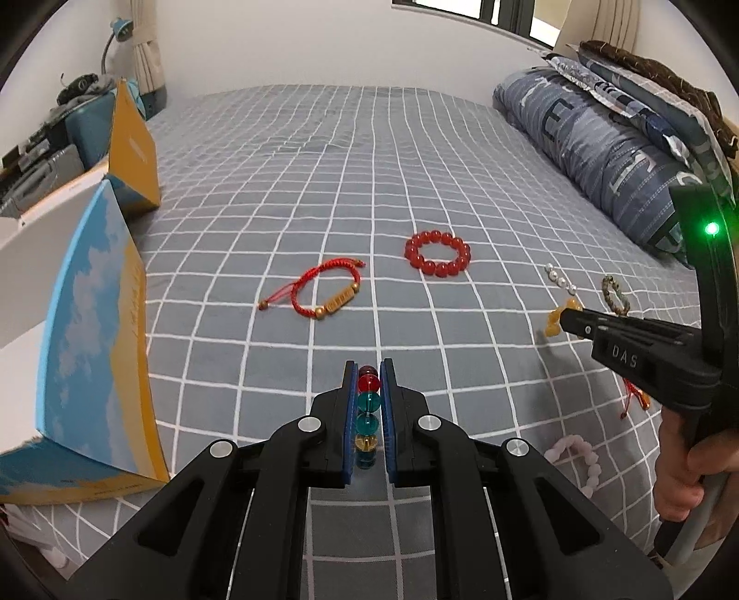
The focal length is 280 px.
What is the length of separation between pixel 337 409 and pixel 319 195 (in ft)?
1.14

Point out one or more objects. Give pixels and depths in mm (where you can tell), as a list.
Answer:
- grey checked bed sheet (277,185): 392 mm
- multicoloured bead bracelet (368,411)
- yellow bead bracelet (554,323)

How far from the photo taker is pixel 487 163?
0.58 m

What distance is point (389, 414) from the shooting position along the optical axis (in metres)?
0.08

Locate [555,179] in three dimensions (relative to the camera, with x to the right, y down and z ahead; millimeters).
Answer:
(514, -338, 599)

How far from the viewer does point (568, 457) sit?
158 mm

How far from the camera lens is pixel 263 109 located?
0.71 m

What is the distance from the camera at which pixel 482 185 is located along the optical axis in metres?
0.47

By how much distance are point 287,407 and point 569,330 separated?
216 mm

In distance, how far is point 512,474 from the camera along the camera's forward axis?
51 mm

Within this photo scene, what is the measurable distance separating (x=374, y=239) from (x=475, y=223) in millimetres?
154

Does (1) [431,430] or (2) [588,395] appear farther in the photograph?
(2) [588,395]

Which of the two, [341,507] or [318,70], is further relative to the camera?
[318,70]

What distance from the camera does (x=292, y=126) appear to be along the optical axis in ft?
2.08

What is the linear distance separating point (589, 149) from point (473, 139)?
0.35 metres

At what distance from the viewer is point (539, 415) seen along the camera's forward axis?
184mm

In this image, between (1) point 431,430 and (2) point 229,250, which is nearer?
(1) point 431,430

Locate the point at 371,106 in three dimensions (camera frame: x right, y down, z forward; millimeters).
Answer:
(11, -637, 761)
